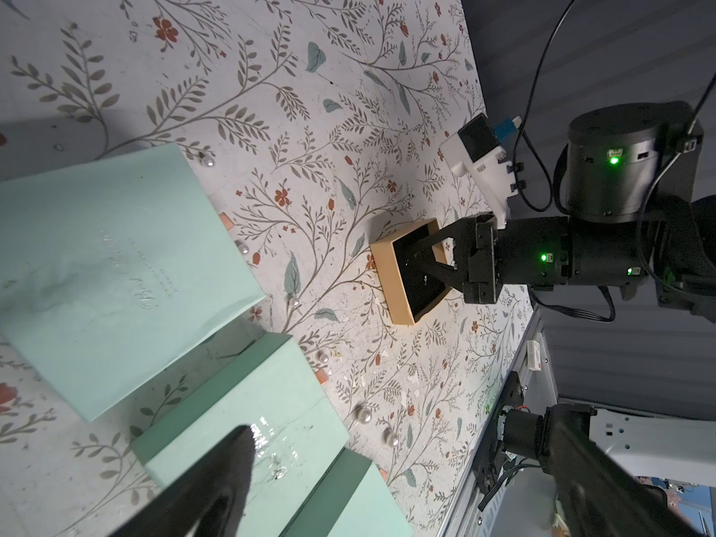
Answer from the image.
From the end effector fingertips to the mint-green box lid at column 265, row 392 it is 0.124m.
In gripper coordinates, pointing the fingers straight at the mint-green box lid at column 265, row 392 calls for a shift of 0.083m to the left and 0.059m down.
